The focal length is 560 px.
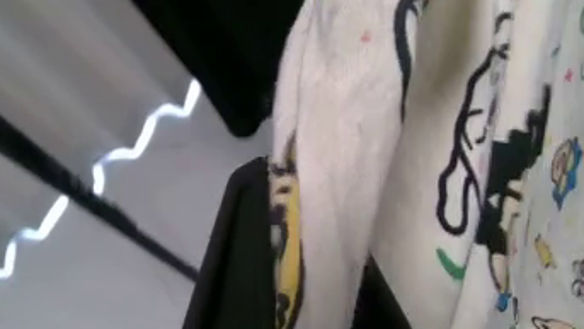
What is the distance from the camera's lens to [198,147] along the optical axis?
1543 millimetres

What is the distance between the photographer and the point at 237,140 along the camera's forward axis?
1.509 m

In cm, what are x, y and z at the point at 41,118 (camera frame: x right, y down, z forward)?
(-61.3, -11.3, 130.7)

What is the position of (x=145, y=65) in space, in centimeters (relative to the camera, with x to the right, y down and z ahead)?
(-37.2, -25.0, 139.0)

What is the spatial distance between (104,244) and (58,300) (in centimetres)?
19.5

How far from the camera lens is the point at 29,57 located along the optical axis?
1.191m

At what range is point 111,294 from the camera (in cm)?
139.4

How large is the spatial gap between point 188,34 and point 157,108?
2.363 feet

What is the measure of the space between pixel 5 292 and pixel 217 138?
0.747m

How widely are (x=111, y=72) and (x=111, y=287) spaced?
1.822 feet

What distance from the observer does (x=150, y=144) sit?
1600 mm

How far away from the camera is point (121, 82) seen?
138.6cm

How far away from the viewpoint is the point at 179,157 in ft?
5.079

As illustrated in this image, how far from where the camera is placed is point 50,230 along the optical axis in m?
1.539

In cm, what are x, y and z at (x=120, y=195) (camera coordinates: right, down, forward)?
(-49.2, 8.9, 154.5)

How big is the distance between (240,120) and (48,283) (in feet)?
2.817

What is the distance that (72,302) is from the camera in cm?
141.3
